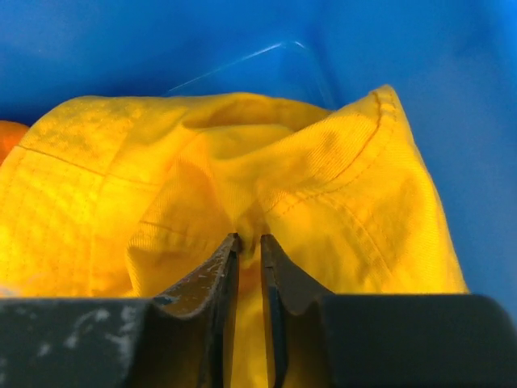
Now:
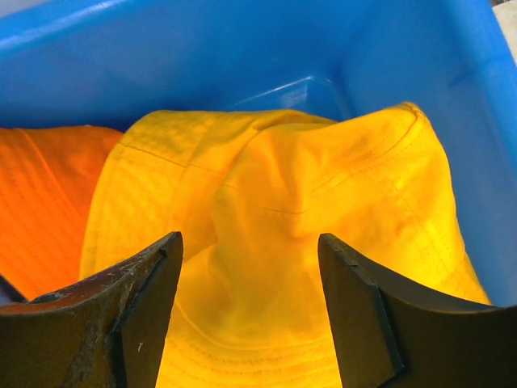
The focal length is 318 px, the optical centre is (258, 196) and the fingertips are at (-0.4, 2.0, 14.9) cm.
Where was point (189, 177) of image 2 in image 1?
[110, 189]
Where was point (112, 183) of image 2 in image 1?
[9, 200]
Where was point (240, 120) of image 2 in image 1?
[171, 111]
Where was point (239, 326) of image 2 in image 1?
out of view
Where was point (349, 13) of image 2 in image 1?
out of view
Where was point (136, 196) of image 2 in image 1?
[44, 214]
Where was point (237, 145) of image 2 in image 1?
[167, 149]
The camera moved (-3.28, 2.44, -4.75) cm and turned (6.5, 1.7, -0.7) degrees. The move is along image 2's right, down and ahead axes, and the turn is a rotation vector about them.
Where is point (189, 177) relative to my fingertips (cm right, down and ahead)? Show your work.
In image 1: (110, 189)
Lens distortion: small
With the camera's turn undone = (110, 189) rotated by (-6.5, -1.7, 0.7) degrees = (98, 223)
Shift in x = 98 - 189 = -91 px
Pixels from centre = 98 - 258 = -160 px
Depth = (focal length · move right - pixels from centre · move ahead) / shift = (318 · (-3.28) - (-160) · (-4.75)) / (-91) = (-1043.04 - 760) / (-91) = -1803.04 / (-91) = 19.8 cm
Right of the camera = (x - centre x) · depth / focal length = (189 - 258) · 19.8 / 318 = -4.3 cm
Down from the camera = (y - centre y) · depth / focal length = (177 - 196) · 19.8 / 318 = -1.2 cm
Offset = (right, down, depth) - fingertips = (-4.3, -1.2, 19.8) - (-0.4, 2.0, 14.9) = (-3.9, -3.2, 4.9) cm
Between the fingers? no
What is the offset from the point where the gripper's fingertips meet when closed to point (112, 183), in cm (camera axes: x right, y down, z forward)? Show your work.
In image 1: (9, 200)
Lens distortion: small
With the camera's turn undone = (9, 200) rotated by (-6.5, -1.7, 0.7) degrees = (-9, 234)
Shift in x = -9 - 112 = -121 px
Pixels from centre = -9 - 258 = -267 px
Depth = (focal length · move right - pixels from centre · move ahead) / shift = (318 · (-3.28) - (-267) · (-4.75)) / (-121) = (-1043.04 - 1268.25) / (-121) = -2311.29 / (-121) = 19.1 cm
Right of the camera = (x - centre x) · depth / focal length = (112 - 258) · 19.1 / 318 = -8.8 cm
Down from the camera = (y - centre y) · depth / focal length = (183 - 196) · 19.1 / 318 = -0.8 cm
Offset = (right, down, depth) - fingertips = (-8.8, -0.8, 19.1) - (-0.4, 2.0, 14.9) = (-8.4, -2.8, 4.2) cm
Between the fingers? no
